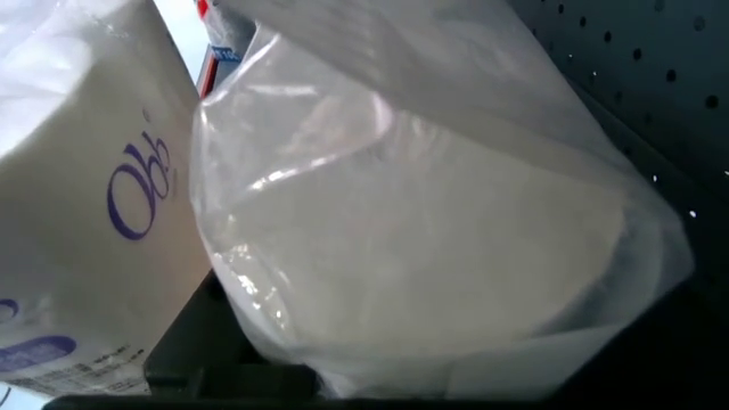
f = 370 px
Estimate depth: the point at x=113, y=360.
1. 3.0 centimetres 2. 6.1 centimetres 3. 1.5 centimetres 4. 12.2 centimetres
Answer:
4
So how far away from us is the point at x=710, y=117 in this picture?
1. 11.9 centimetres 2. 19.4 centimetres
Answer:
2
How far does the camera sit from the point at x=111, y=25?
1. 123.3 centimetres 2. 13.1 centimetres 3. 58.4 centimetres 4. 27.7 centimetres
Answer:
2
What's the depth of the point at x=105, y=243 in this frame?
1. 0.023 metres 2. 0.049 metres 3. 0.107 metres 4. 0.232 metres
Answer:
3
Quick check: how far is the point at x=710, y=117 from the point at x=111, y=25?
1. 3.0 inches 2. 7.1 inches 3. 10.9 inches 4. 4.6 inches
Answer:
3
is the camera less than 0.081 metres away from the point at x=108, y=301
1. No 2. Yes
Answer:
1
